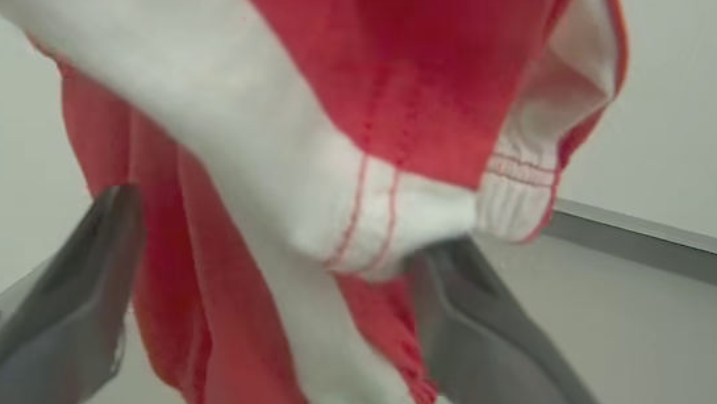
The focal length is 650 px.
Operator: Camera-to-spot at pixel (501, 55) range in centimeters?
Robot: 9.2 centimetres
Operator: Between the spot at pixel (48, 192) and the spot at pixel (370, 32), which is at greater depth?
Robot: the spot at pixel (48, 192)
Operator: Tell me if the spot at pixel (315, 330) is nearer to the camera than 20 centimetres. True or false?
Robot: true
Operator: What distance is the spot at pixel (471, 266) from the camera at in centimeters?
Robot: 9.5 centimetres
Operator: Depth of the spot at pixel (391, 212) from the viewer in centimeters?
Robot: 9.4 centimetres
